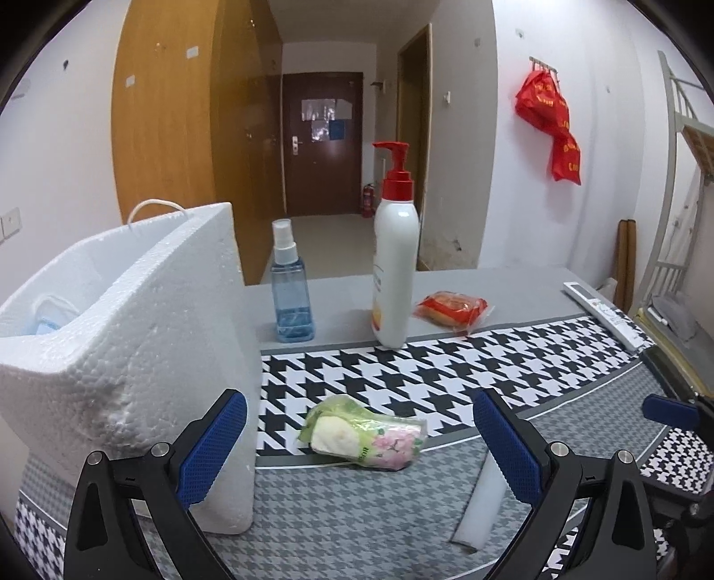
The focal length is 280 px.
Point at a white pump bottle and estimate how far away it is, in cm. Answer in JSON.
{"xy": [395, 263], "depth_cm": 23.5}
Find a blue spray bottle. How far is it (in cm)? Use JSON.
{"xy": [290, 285], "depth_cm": 26.3}
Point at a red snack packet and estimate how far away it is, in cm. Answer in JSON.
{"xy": [451, 309], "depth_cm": 31.2}
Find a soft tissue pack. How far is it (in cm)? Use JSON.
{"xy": [364, 435], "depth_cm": 17.1}
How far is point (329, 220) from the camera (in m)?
3.38
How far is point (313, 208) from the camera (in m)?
3.55
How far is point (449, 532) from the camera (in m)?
0.13
